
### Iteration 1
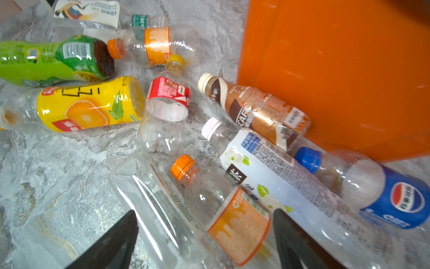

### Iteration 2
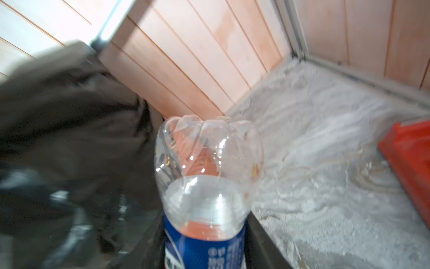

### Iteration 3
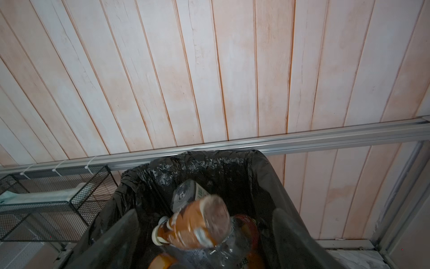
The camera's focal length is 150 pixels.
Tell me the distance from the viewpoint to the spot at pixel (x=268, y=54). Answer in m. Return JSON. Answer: {"value_m": 0.293}
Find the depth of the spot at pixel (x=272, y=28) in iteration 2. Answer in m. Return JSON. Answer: {"value_m": 0.417}
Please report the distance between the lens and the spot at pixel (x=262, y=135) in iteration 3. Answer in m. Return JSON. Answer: {"value_m": 0.370}
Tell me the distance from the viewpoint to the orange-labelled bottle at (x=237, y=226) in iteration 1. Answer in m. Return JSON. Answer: {"value_m": 0.138}
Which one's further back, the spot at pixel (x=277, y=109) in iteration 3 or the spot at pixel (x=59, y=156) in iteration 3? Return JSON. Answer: {"value": "spot at pixel (x=59, y=156) in iteration 3"}
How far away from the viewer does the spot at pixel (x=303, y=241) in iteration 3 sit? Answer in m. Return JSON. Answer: {"value_m": 0.066}
